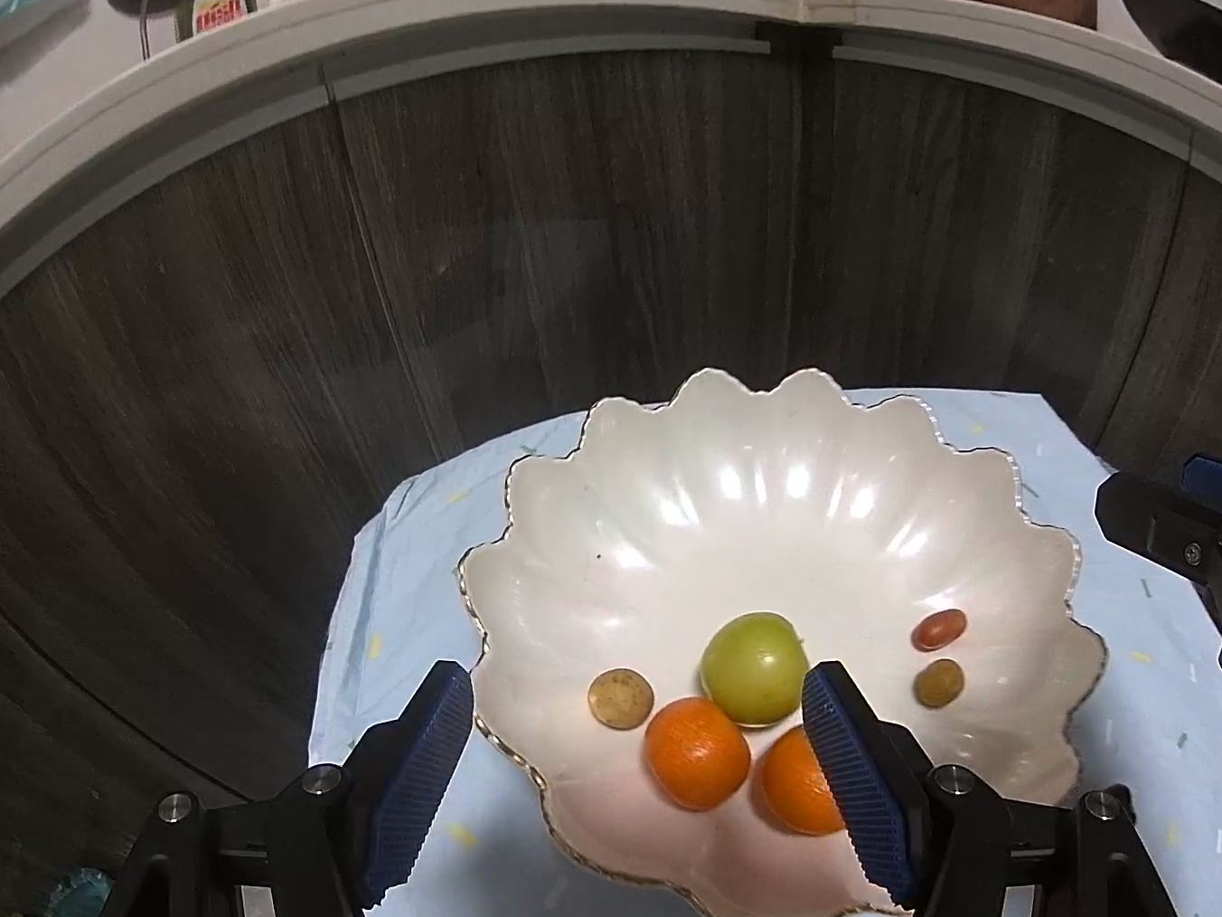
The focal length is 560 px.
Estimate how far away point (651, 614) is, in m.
0.277
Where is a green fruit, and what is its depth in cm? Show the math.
Location: (751, 670)
Opposite edges: (707, 694), (802, 647)
Size in pixels = sqrt((802 - 707)^2 + (694 - 647)^2) = 106 px
Actual size: about 4.2 cm
Distance from the camera = focal length * actual size / size in pixels = 560 * 4.2 / 106 = 22.2 cm
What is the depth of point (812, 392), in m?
0.303
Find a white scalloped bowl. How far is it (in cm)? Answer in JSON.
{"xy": [721, 503], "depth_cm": 31.0}
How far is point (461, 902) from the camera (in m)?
0.185
